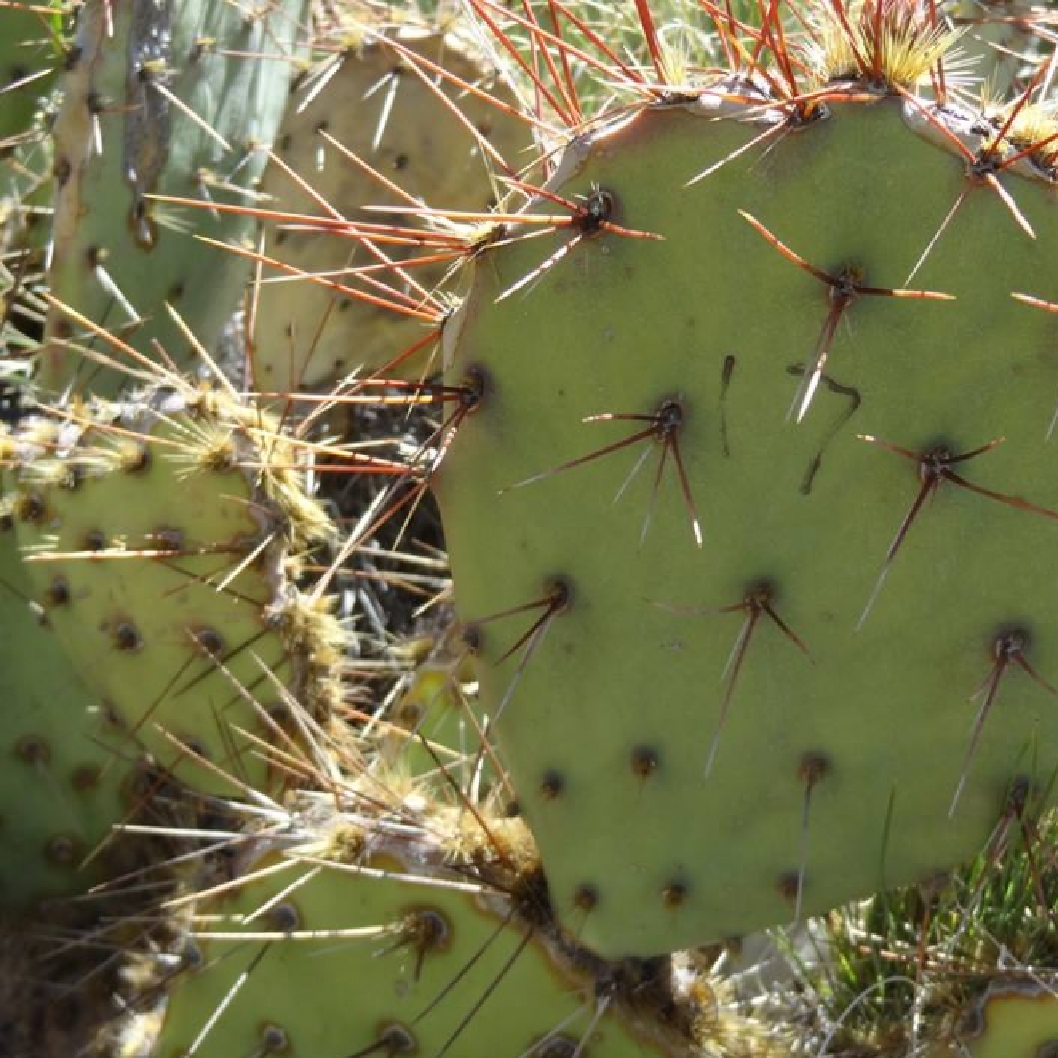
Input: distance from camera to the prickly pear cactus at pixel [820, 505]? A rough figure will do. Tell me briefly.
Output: Roughly 0.46m.
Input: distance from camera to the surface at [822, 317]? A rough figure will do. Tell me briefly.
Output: Roughly 0.45m.
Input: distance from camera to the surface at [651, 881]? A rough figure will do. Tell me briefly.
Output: Roughly 0.49m.
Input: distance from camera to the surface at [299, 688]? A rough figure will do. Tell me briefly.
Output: Roughly 0.57m.
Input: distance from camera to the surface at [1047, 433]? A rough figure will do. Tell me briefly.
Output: Roughly 0.45m.
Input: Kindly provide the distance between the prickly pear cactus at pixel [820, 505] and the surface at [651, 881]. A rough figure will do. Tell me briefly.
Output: Best guess: 0.09m.
